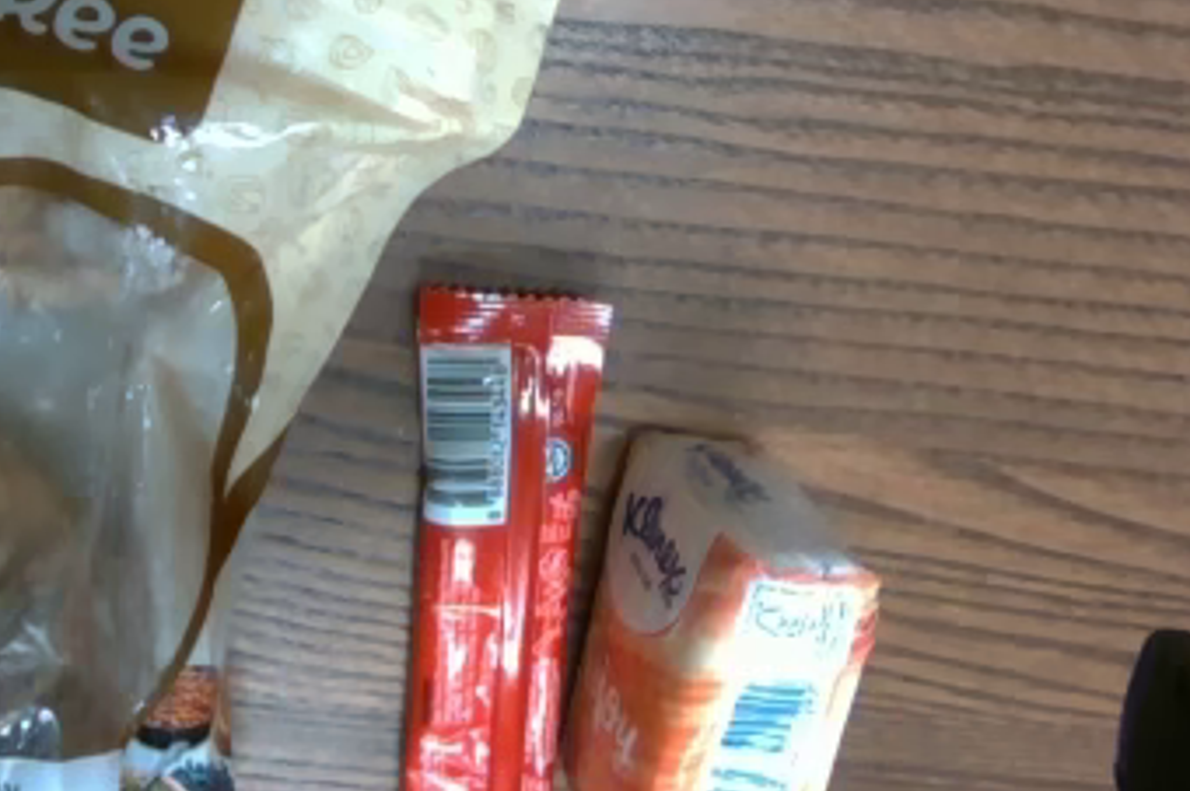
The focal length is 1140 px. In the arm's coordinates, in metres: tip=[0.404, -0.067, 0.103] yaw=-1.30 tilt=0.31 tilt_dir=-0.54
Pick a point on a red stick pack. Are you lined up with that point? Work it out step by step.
Red stick pack: pixel (505, 344)
Where the gripper would land: (364, 333)
Gap right in the image ≈ 0.023 m
Gap up in the image ≈ -0.001 m
Image right, in the arm's axes = (cos(yaw), sin(yaw)) = (cos(-1.30), sin(-1.30)) = (0.267, -0.964)
Image up, in the arm's axes = (-sin(yaw), cos(yaw)) = (0.964, 0.267)
Move = gap right × image right + gap up × image up = 0.023 × (0.267, -0.964) + (-0.001) × (0.964, 0.267) = (0.005, -0.022) m
Goal = tip + move = (0.404, -0.067) + (0.005, -0.022) = (0.409, -0.089) m
Length of the move = √(0.005² + (-0.022)²) = 0.023 m
Lined up (within 0.02 m)? 0.023 ≥ 0.02, so no
